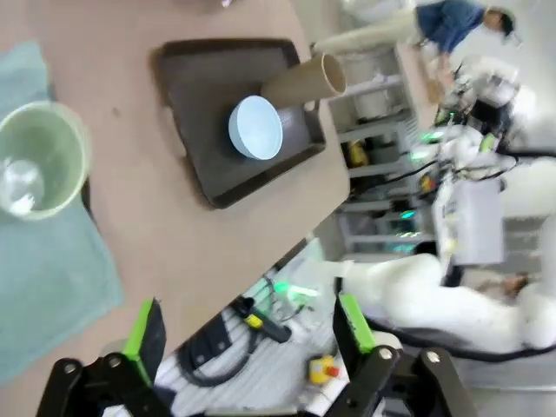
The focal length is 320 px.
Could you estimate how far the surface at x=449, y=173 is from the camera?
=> 6.9 ft
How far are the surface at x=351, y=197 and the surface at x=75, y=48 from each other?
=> 7.4 ft
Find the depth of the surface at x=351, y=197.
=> 7.9 ft
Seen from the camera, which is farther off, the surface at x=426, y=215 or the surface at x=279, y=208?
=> the surface at x=426, y=215
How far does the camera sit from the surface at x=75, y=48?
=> 1.1 ft
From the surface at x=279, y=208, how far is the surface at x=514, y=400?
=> 9.6 ft
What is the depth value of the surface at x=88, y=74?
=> 1.2 ft
